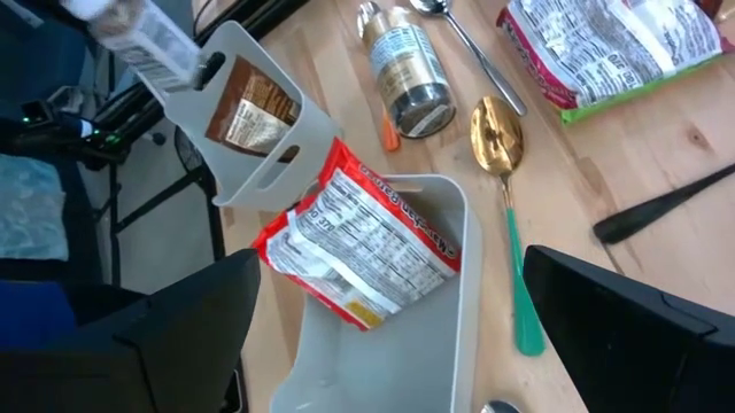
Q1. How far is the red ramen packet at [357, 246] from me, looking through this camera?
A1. 0.274 metres

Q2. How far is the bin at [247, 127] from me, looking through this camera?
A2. 0.340 metres

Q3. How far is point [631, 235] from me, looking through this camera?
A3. 0.259 metres

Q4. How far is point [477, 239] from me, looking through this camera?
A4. 0.281 metres

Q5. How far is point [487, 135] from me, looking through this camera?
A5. 0.301 metres

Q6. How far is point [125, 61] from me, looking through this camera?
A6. 0.332 metres

